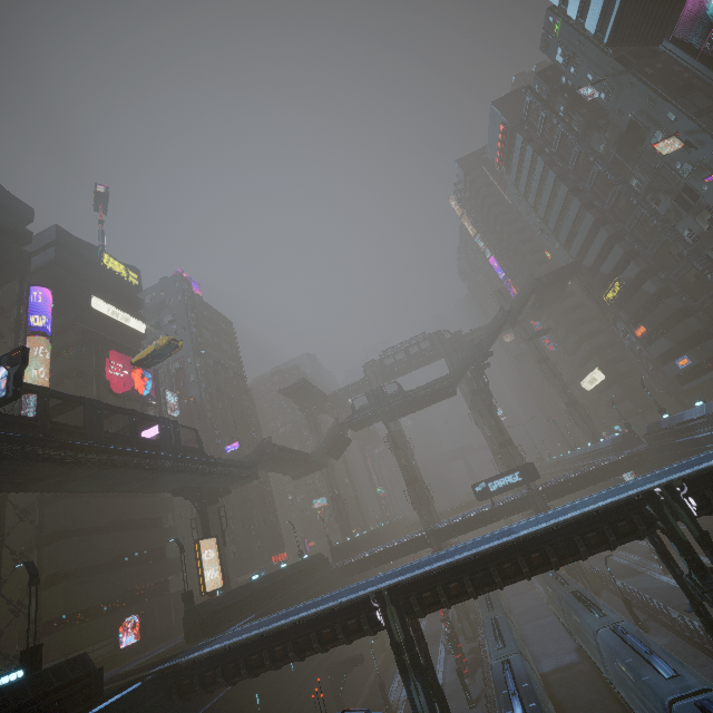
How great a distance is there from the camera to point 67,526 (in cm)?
2828

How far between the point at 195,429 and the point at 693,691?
33165mm

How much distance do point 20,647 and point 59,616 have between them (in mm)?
2684

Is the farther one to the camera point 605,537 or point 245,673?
point 245,673

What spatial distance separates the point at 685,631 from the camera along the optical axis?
25391mm

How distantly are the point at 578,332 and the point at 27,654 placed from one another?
78.5 meters

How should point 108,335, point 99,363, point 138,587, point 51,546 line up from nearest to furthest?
point 51,546
point 138,587
point 99,363
point 108,335

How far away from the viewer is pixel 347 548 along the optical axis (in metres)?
53.2

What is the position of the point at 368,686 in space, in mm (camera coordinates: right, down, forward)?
(1281, 36165, 39031)

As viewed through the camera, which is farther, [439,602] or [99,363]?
[99,363]

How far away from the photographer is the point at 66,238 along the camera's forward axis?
40.5 meters

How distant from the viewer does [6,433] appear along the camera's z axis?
16797 mm

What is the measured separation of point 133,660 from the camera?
88.3ft

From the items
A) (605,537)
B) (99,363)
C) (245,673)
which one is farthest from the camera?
(99,363)

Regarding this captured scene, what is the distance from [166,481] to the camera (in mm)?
28703

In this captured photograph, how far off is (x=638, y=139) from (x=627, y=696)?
5169 cm

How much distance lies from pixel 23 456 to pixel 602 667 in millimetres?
35857

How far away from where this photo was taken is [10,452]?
17.3m

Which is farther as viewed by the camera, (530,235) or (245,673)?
(530,235)

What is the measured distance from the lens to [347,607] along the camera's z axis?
17.3 metres

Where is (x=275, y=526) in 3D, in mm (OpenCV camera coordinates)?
(-12532, 26360, 55312)

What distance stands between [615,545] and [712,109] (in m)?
41.7

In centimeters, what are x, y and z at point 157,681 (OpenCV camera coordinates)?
(-1022, 1670, 1833)
